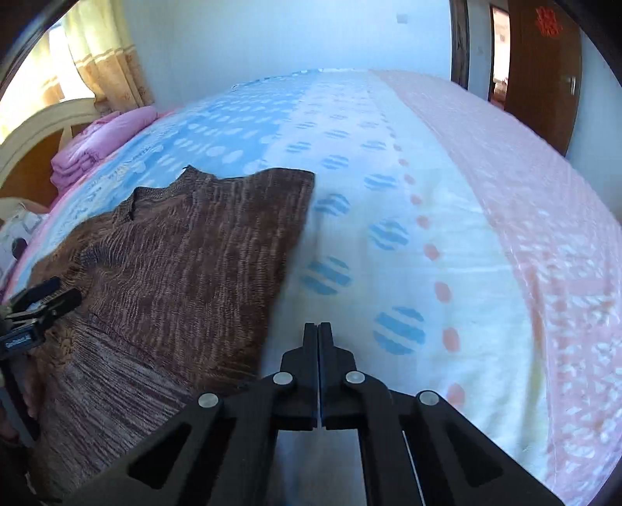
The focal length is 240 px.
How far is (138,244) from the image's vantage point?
0.518 ft

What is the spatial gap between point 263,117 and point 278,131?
3.93 inches

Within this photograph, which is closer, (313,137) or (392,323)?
(392,323)

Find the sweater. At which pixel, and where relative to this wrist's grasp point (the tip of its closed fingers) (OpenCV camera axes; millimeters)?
[186, 253], offset (-85, -45, 12)

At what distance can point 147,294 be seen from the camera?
127 mm

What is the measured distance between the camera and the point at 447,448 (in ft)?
0.128

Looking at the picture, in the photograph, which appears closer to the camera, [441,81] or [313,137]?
[313,137]

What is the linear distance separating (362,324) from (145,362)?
12.1 centimetres

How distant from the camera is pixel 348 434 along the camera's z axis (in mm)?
80

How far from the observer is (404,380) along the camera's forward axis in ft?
0.298

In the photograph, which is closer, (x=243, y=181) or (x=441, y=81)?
(x=243, y=181)

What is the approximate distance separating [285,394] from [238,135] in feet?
1.132

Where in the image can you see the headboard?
[46,125]

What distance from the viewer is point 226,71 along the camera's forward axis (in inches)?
50.08

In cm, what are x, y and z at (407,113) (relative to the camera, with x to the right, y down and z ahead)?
(14.5, -23.2, 28.7)

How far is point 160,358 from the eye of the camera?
0.333ft

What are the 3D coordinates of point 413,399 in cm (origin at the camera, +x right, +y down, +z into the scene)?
(3.2, 4.2, 6.2)

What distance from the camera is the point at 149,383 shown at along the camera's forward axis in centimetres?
9.5

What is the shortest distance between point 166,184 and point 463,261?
1.016 feet
